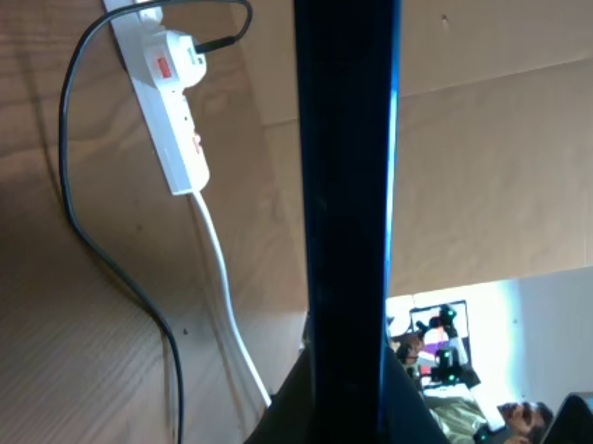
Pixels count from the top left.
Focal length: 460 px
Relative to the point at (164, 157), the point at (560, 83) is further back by 30cm.
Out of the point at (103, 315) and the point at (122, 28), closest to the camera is the point at (103, 315).
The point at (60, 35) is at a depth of 36cm.
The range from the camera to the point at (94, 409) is 32cm.
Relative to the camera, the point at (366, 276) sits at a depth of 6cm.
